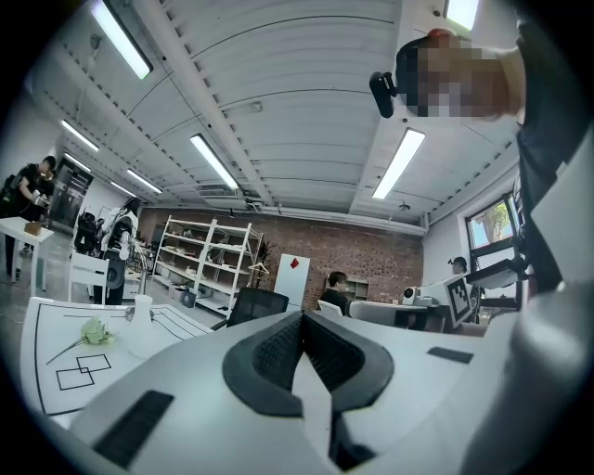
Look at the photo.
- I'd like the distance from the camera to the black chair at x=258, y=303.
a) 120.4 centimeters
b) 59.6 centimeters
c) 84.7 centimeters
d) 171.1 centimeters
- a)
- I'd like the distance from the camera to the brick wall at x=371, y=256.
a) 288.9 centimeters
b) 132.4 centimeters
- a)
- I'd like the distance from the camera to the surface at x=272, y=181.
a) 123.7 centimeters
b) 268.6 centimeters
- b)
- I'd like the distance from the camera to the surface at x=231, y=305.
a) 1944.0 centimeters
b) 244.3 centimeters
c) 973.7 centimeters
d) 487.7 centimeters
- b)
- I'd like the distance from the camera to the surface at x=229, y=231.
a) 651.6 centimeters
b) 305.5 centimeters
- b)
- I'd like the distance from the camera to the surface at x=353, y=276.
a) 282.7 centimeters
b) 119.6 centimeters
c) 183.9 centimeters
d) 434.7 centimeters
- a)
